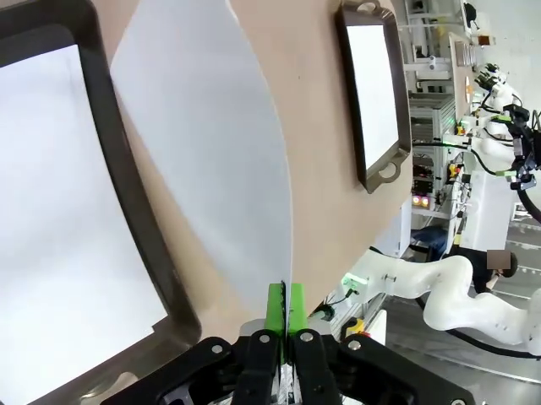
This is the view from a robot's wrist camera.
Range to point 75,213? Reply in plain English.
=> About 0.233 m from the camera.
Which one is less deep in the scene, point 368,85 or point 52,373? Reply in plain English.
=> Going with point 52,373.
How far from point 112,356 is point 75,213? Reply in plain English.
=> That's roughly 0.162 m.
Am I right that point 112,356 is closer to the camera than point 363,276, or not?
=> Yep.
